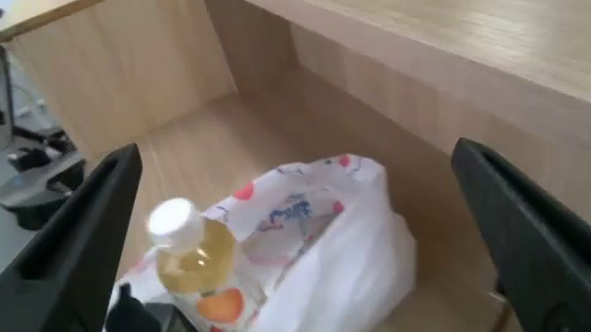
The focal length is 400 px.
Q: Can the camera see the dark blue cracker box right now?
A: no
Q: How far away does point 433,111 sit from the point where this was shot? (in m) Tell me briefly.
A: About 0.515 m.
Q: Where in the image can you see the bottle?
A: 190,249
